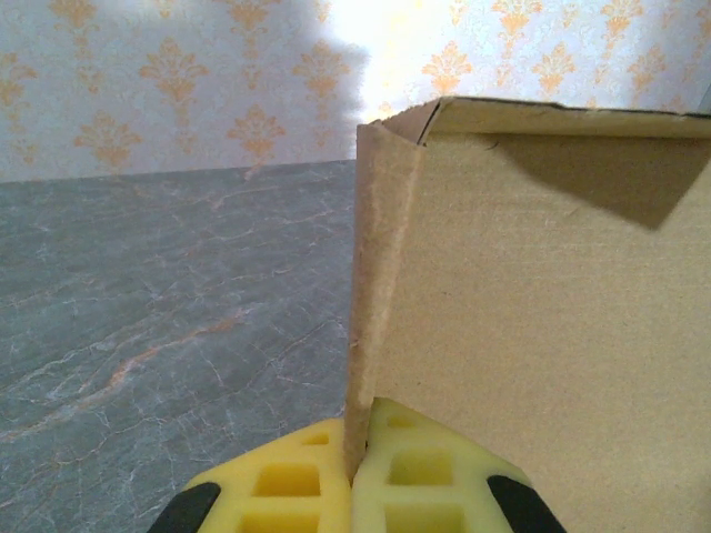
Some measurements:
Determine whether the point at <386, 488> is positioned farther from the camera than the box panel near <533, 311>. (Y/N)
N.
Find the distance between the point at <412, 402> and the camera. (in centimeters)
11.3 cm.
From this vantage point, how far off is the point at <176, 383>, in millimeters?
234 mm.
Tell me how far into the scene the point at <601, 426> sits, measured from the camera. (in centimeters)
12.7 cm.
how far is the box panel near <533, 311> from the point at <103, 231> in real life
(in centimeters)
34.8 cm.
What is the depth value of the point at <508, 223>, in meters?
0.102 m.
